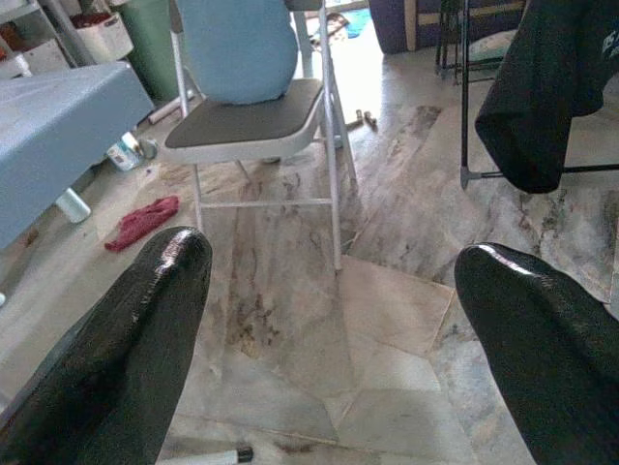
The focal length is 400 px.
> As seen in the photo, which lies farther from the camera: the spot at 237,414 or the spot at 280,300?
The spot at 280,300.
> Say which is nearer to the lens: the spot at 309,189 or the spot at 365,376.
The spot at 365,376.
> Can you tell if the spot at 430,305 is more than 400 millimeters away from the camera?
Yep.
> When you look at this photo, can you tell me which of the two, the spot at 180,73 or the spot at 352,136, is positioned farther away from the camera that took it?
The spot at 352,136.
> Can you measure the spot at 430,305 to the spot at 180,73?
867 millimeters.
> distance the spot at 237,414 and the spot at 352,136
1050 millimeters.
> Determine the distance from the spot at 365,376 to the spot at 309,189.
674 millimeters.
